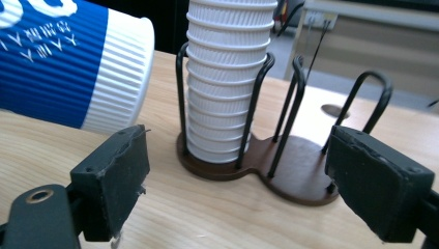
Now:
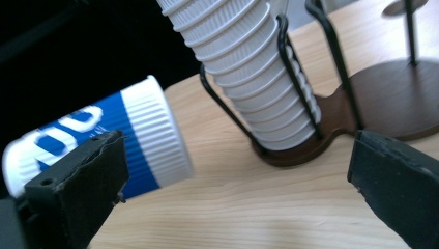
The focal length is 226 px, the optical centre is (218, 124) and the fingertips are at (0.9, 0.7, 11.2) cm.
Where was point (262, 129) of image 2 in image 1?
[197, 131]
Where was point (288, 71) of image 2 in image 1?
[252, 99]
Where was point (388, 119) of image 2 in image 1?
[291, 181]
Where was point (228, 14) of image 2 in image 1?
[242, 20]
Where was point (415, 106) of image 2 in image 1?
[311, 181]
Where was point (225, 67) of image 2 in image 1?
[206, 60]
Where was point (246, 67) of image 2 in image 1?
[224, 73]
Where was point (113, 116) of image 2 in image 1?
[86, 24]
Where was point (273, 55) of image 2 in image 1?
[250, 79]
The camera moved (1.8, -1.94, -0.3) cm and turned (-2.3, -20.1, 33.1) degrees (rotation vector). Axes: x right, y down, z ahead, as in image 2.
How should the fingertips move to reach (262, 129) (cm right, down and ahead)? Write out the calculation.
In image 1: (197, 131)
Lens distortion: small
Without the rotation = (197, 131) rotated by (2.3, 20.1, -33.1) degrees = (278, 110)
Shift in y = 110 - 129 = -19 px
Pixels from centre = 110 - 124 = -14 px
Depth = (focal length * move down - pixels from centre * move ahead) / shift = (226 * (-1.94) - (-14) * (-0.3)) / (-19) = (-438.44 - 4.2) / (-19) = -442.64 / (-19) = 23.3 cm
Right of the camera = (x - centre x) * depth / focal length = (262 - 218) * 23.3 / 226 = 4.5 cm
Down from the camera = (y - centre y) * depth / focal length = (129 - 124) * 23.3 / 226 = 0.5 cm
From the fingertips = (right, down, depth) - fingertips = (4.5, 0.5, 23.3) - (0.9, 0.7, 11.2) = (3.6, -0.2, 12.1) cm
Between the fingers? no
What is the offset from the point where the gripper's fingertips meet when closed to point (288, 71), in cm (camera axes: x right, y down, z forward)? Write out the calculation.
In image 1: (252, 99)
Lens distortion: small
Without the rotation = (252, 99) rotated by (2.3, 20.1, -33.1) degrees = (312, 47)
Shift in x = 312 - 288 = 24 px
Pixels from centre = 312 - 218 = 94 px
Depth = (focal length * move right - pixels from centre * move ahead) / shift = (226 * 1.8 - 94 * (-0.3)) / 24 = (406.8 - (-28.2)) / 24 = 435 / 24 = 18.1 cm
Right of the camera = (x - centre x) * depth / focal length = (288 - 218) * 18.1 / 226 = 5.6 cm
Down from the camera = (y - centre y) * depth / focal length = (71 - 124) * 18.1 / 226 = -4.2 cm
From the fingertips = (right, down, depth) - fingertips = (5.6, -4.2, 18.1) - (0.9, 0.7, 11.2) = (4.7, -4.9, 6.9) cm
Between the fingers? no
